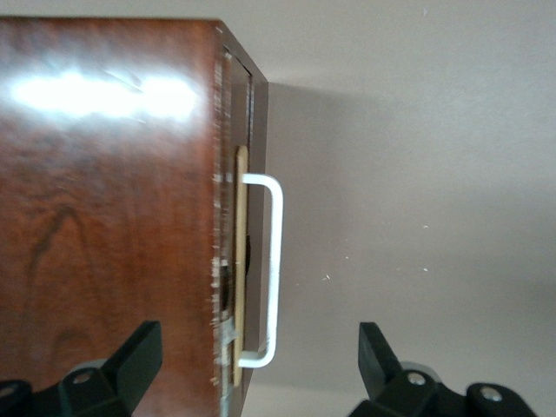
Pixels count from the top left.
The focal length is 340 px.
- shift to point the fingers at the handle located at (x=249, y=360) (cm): left: 1.7 and down: 7.8
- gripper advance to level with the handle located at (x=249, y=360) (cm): 12.2
